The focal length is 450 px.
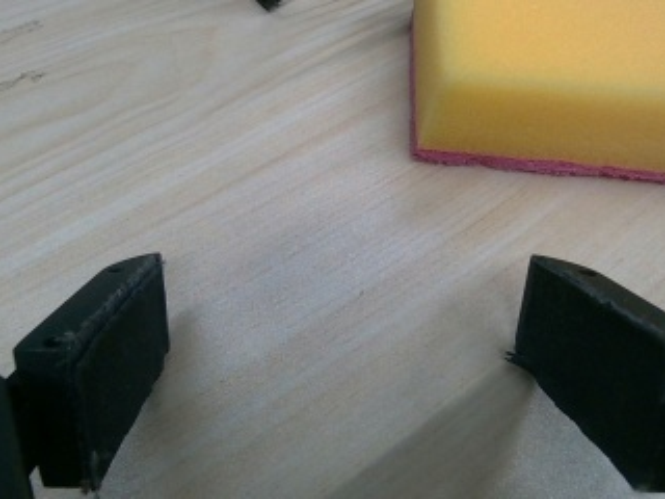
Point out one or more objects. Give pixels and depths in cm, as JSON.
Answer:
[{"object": "sponge", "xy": [580, 84], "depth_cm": 10.8}]

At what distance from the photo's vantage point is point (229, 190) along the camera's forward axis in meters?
0.12

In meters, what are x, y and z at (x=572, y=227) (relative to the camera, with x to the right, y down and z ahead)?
(0.064, -0.006, 0.124)

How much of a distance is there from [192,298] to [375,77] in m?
0.09

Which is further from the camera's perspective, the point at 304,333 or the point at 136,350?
the point at 304,333

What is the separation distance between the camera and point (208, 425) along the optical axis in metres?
0.10

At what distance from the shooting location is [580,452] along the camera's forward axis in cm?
9.7

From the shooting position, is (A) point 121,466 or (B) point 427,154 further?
(B) point 427,154

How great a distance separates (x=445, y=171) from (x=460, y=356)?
53mm

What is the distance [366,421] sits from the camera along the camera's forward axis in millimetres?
98

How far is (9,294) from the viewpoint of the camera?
0.11 m

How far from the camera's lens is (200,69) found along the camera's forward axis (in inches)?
5.72

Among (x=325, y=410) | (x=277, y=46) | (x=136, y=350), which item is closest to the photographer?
(x=136, y=350)

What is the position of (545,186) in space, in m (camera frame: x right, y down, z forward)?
(0.059, -0.018, 0.130)

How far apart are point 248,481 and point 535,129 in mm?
106

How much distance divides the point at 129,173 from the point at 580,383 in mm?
118

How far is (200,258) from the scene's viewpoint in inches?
4.46

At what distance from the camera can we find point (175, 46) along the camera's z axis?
150 mm
